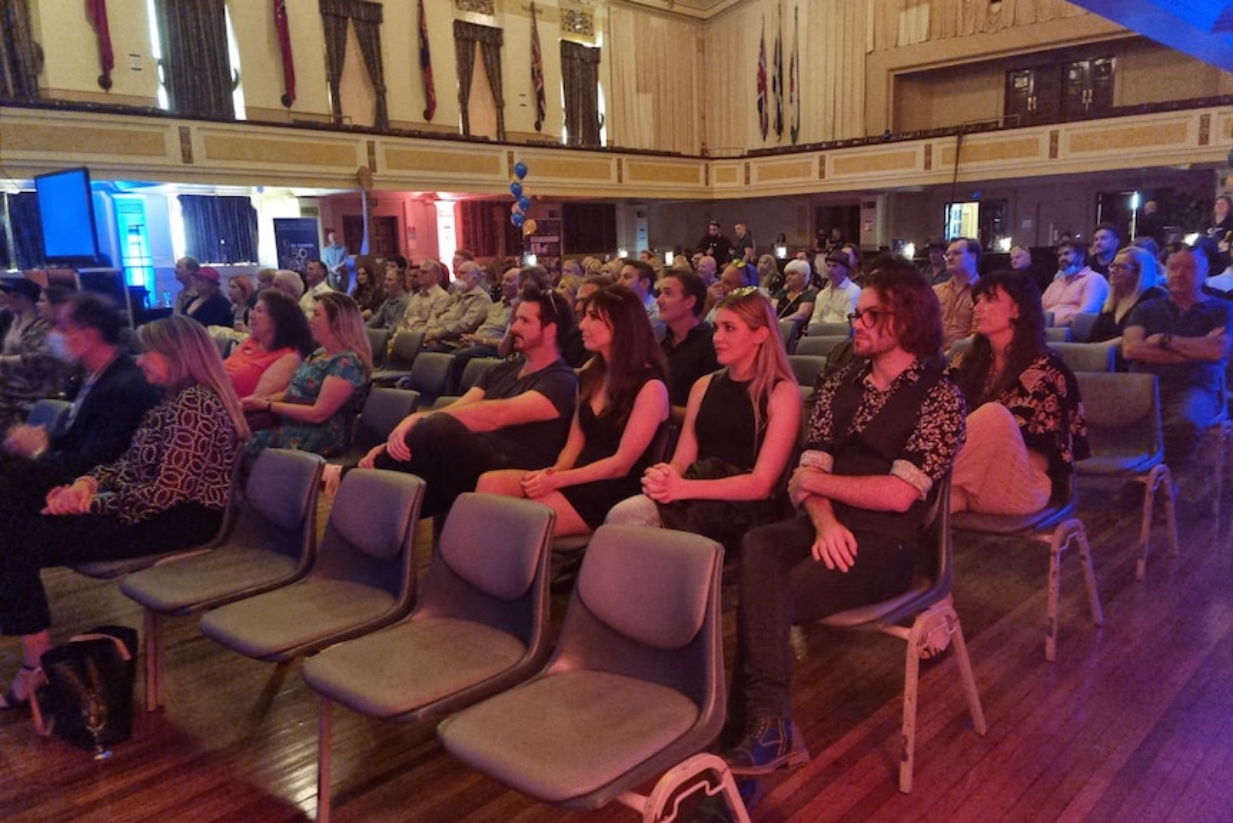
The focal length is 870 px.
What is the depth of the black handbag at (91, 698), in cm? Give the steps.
Opposite edges: (101, 626), (100, 756)
Physical size ≈ 36.3 cm
Size in the image = √((101 − 100)² + (756 − 626)²) = 130 px
Depth = focal length × physical size / size in the image = 870 × 36.3 / 130 = 242.9 cm
